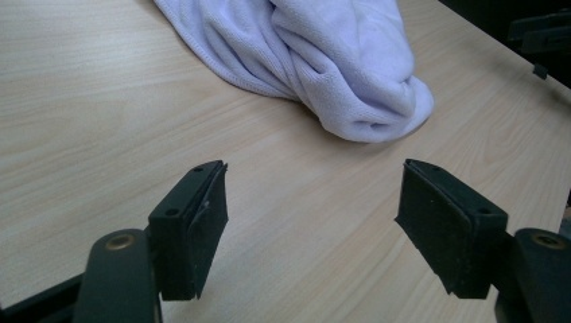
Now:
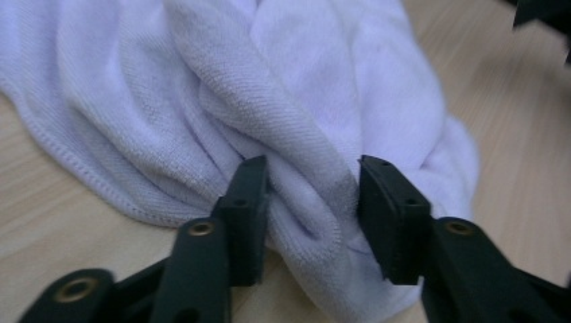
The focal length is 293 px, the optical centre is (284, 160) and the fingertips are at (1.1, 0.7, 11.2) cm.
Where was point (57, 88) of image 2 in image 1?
[195, 13]
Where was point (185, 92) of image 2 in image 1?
[263, 21]
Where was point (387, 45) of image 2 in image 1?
[381, 29]
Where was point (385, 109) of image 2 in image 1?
[373, 56]
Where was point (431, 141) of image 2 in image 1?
[399, 77]
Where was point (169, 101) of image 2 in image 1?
[255, 23]
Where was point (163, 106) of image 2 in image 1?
[253, 24]
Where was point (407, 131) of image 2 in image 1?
[382, 66]
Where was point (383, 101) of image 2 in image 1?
[372, 52]
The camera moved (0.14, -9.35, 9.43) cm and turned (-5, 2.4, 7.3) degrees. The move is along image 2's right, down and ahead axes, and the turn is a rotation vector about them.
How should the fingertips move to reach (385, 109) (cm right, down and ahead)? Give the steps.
Same point in image 1: (373, 56)
Lens distortion: small
With the camera's turn undone = (373, 56) rotated by (5, -2.4, -7.3) degrees = (347, 17)
Shift in y = 17 - 109 = -92 px
Pixels from centre = 17 - 160 = -143 px
Depth = (focal length * move down - pixels from centre * move ahead) / shift = (293 * (-9.35) - (-143) * 9.43) / (-92) = (-2739.55 - (-1348.49)) / (-92) = -1391.06 / (-92) = 15.1 cm
Right of the camera = (x - centre x) * depth / focal length = (385 - 284) * 15.1 / 293 = 5.2 cm
Down from the camera = (y - centre y) * depth / focal length = (109 - 160) * 15.1 / 293 = -2.6 cm
From the fingertips = (right, down, depth) - fingertips = (5.2, -2.6, 15.1) - (1.1, 0.7, 11.2) = (4.1, -3.3, 3.9) cm
Between the fingers? no
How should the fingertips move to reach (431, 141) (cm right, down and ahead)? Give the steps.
Same point in image 1: (399, 77)
Lens distortion: small
With the camera's turn undone = (399, 77) rotated by (5, -2.4, -7.3) degrees = (375, 37)
Shift in y = 37 - 141 = -104 px
Pixels from centre = 37 - 160 = -123 px
Depth = (focal length * move down - pixels from centre * move ahead) / shift = (293 * (-9.35) - (-123) * 9.43) / (-104) = (-2739.55 - (-1159.89)) / (-104) = -1579.66 / (-104) = 15.2 cm
Right of the camera = (x - centre x) * depth / focal length = (431 - 284) * 15.2 / 293 = 7.6 cm
Down from the camera = (y - centre y) * depth / focal length = (141 - 160) * 15.2 / 293 = -1.0 cm
From the fingertips = (right, down, depth) - fingertips = (7.6, -1.0, 15.2) - (1.1, 0.7, 11.2) = (6.5, -1.7, 4.0) cm
Between the fingers? no
